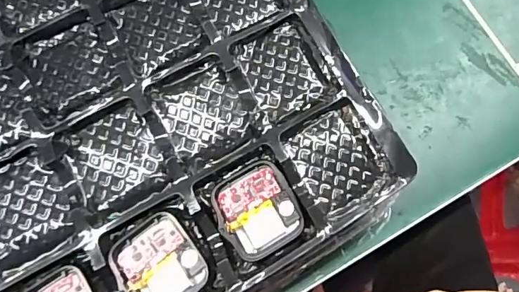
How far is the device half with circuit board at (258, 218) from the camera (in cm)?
21.7
